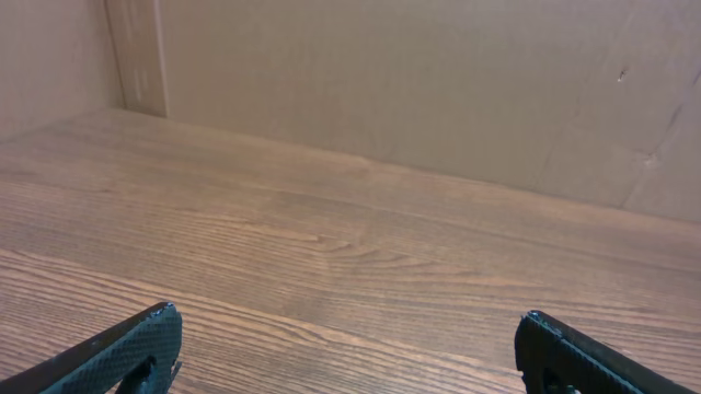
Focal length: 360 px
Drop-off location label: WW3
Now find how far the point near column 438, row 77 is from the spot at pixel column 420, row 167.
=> about 15.2cm
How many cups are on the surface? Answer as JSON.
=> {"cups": 0}
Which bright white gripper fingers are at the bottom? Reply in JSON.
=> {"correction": "The gripper fingers at the bottom are dark, not bright white."}
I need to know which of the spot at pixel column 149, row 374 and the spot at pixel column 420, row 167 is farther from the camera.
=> the spot at pixel column 420, row 167
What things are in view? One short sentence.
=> A wood-grain surface, beige-grey panels behind it, and two dark gripper fingers.
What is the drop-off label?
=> It is WW3.
